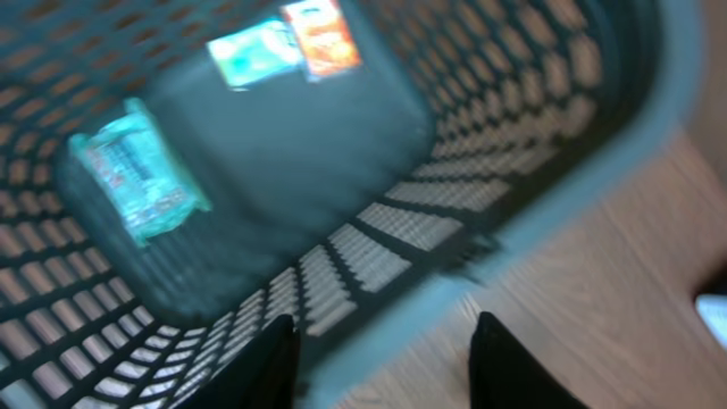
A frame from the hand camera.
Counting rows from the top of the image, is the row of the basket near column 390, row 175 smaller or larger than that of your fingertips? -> Smaller
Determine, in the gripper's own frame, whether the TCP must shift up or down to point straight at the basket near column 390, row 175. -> Down
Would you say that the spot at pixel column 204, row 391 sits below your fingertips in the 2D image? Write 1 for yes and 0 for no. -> 1
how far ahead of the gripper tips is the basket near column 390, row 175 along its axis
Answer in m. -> Approx. 0.302 m
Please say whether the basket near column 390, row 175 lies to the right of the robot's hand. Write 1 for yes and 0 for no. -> 1
